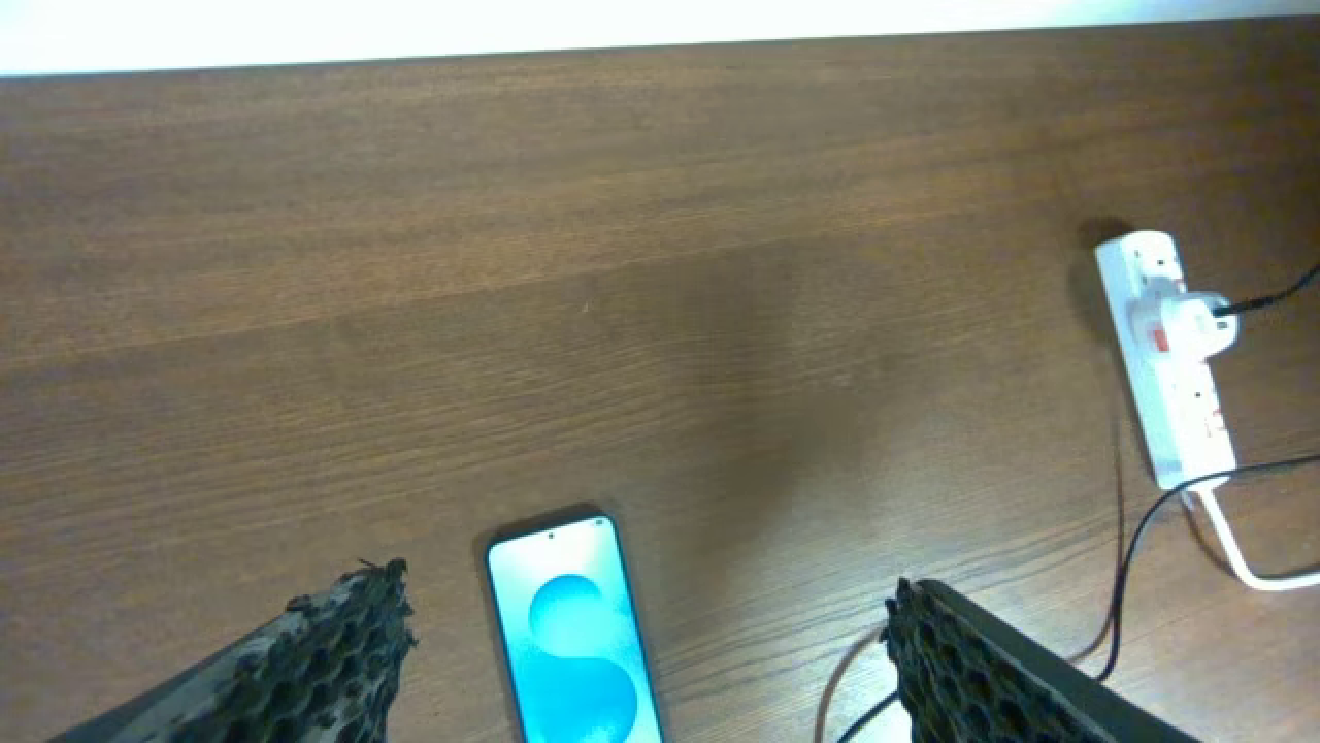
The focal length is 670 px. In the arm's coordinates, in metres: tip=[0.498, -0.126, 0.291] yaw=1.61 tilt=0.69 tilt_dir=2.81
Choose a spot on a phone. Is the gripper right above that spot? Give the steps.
Phone: at (570, 632)
Spot straight below the gripper: (502, 523)
Offset right in the picture ~ 0.040 m
Offset up in the picture ~ -0.060 m
Picture right, in the arm's axes = (cos(yaw), sin(yaw)) = (cos(1.61), sin(1.61)) = (-0.039, 0.999)
Picture up, in the arm's axes = (-sin(yaw), cos(yaw)) = (-0.999, -0.039)
Move = offset right * picture right + offset up * picture up = 0.040 * (-0.039, 0.999) + (-0.060) * (-0.999, -0.039) = (0.058, 0.042) m
New position = tip + move = (0.498, -0.126) + (0.058, 0.042) = (0.556, -0.084) m
Distance to move = sqrt(0.058**2 + 0.042**2) = 0.072 m
Lined up (within 0.02 m)? 0.072 >= 0.02, so no
